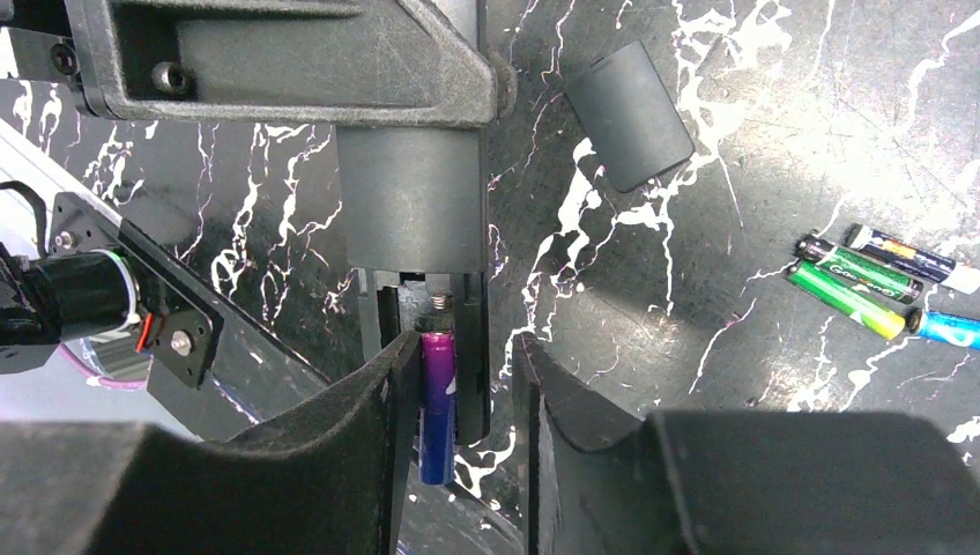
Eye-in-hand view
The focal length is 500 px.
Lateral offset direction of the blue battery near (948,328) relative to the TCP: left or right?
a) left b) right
b)
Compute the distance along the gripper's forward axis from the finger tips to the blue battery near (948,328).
2.0 centimeters
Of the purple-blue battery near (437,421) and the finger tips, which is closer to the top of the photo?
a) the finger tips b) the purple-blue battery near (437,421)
a)
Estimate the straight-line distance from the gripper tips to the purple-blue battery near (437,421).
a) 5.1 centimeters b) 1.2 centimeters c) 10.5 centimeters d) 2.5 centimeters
d)
